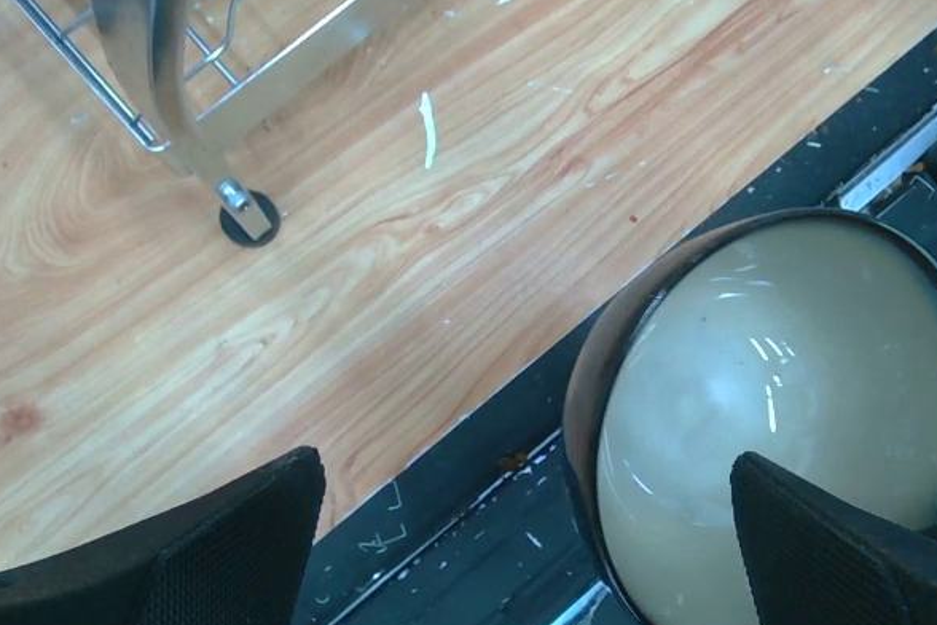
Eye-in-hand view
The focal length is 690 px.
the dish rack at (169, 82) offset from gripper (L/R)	left: 82 millimeters
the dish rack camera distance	155 millimeters
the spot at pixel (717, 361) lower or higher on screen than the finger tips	higher
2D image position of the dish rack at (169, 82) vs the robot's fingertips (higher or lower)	higher
